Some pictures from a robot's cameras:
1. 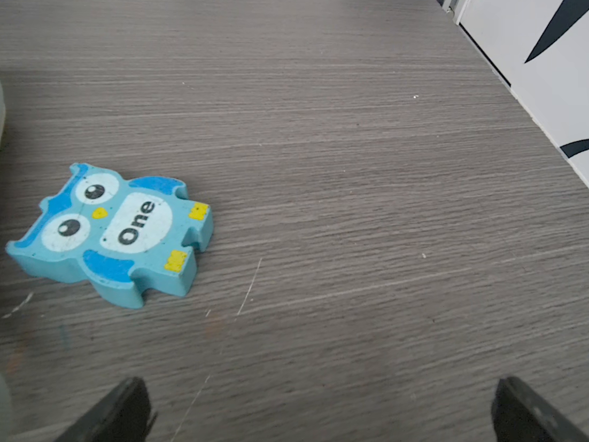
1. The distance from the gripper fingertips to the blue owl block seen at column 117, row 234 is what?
~11 cm.
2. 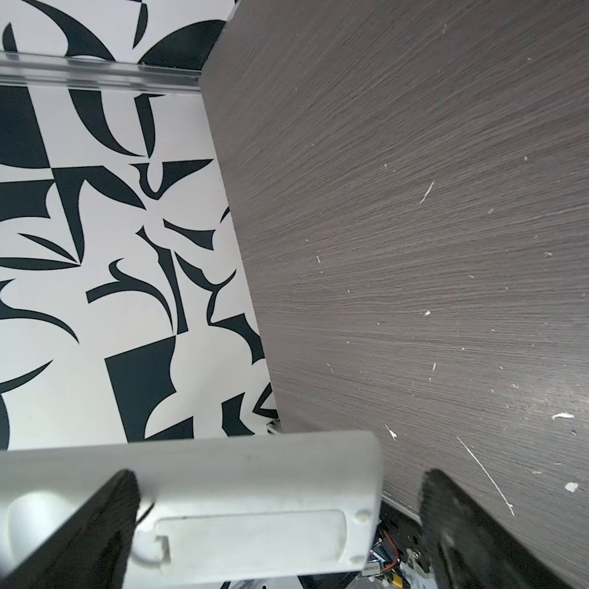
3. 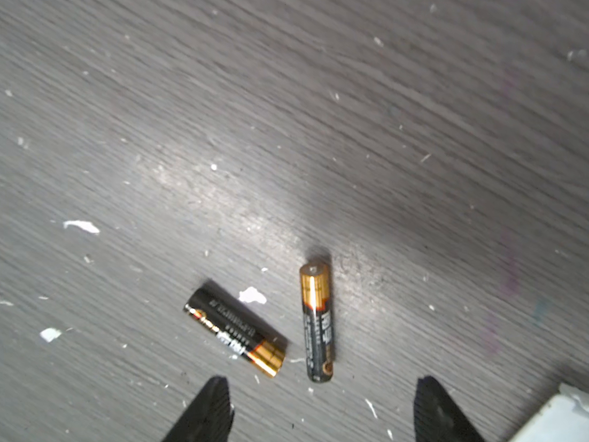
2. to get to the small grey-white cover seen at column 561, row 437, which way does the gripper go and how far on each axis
Right by 8 cm; down by 4 cm; forward by 1 cm.
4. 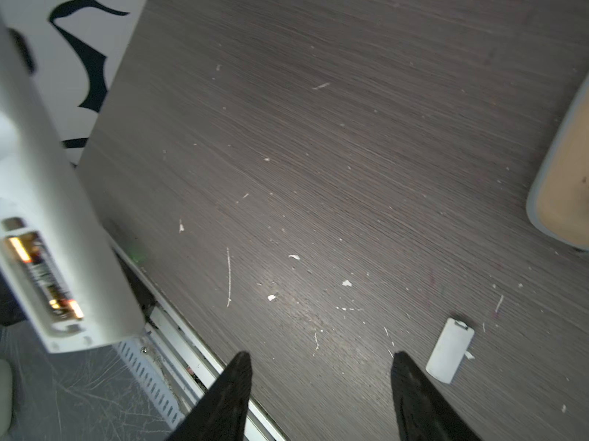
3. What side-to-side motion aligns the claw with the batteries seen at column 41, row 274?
Left by 15 cm.
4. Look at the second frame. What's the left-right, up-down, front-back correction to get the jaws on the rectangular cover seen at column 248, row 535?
Left by 1 cm; down by 2 cm; back by 0 cm.
